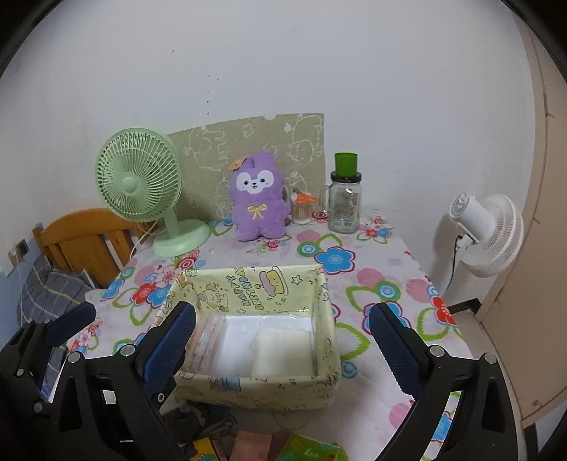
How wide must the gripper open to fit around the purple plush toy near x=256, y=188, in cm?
12.1
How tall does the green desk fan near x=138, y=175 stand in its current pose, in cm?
30.3
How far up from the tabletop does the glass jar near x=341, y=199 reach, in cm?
12.8
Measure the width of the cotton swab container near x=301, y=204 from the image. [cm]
5.7
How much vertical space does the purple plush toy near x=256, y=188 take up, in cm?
16.7
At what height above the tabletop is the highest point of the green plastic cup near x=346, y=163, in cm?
18.5
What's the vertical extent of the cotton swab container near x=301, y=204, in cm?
8.0
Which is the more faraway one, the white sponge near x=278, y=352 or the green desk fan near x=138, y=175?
green desk fan
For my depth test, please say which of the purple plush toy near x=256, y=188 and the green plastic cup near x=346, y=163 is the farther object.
purple plush toy
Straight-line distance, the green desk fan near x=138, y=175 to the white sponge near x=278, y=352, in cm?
39.7
